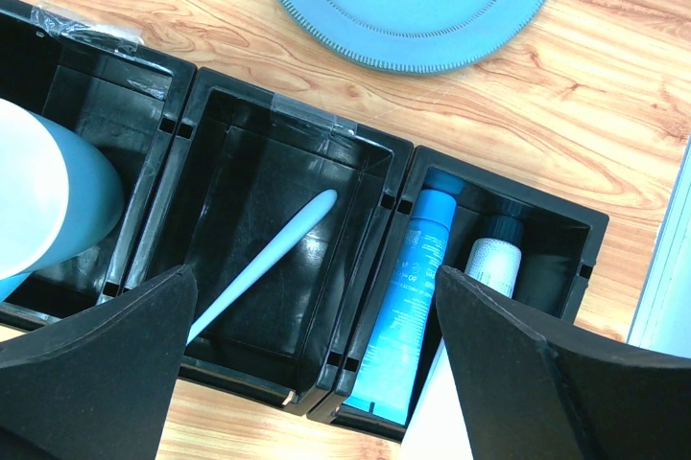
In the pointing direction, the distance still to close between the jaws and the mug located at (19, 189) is 4.9 cm.
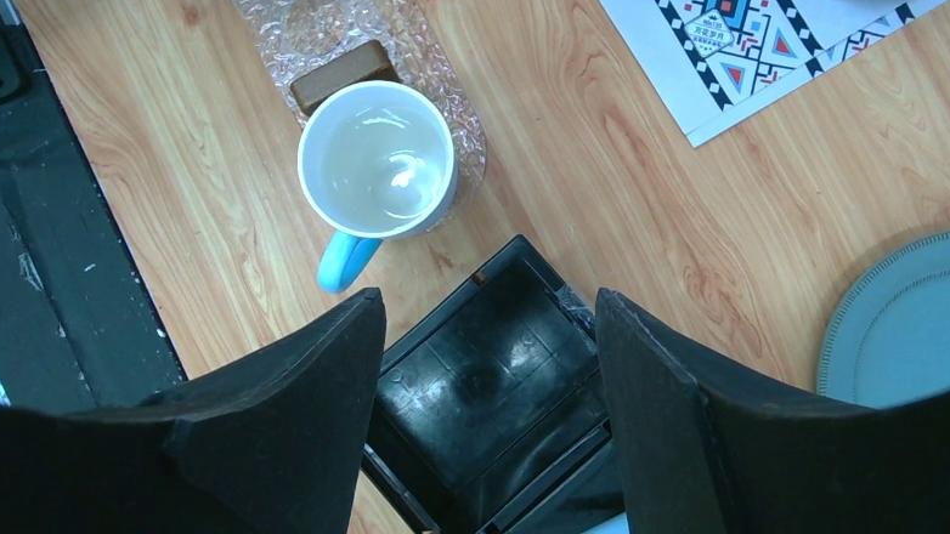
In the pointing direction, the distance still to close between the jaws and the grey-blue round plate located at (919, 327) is 10.3 cm.
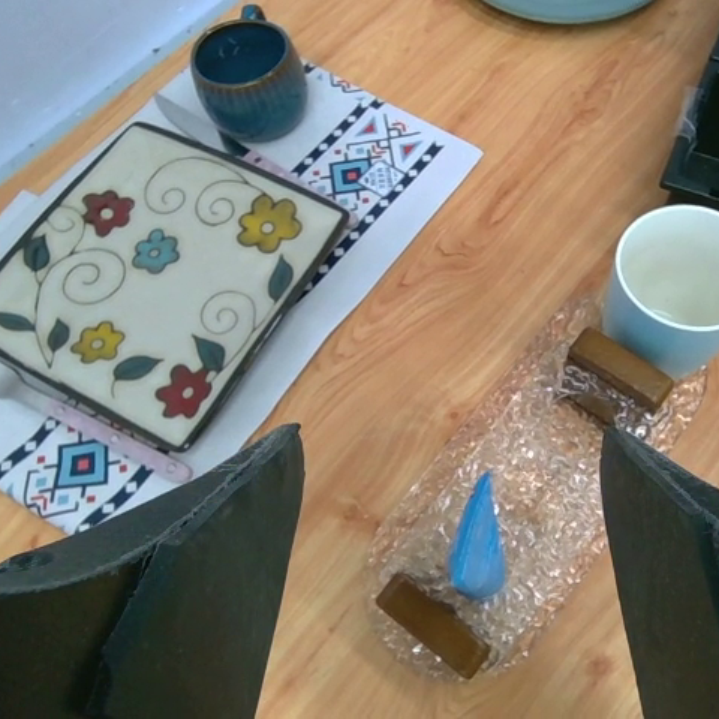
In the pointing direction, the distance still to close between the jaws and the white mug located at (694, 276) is 21.8 cm.
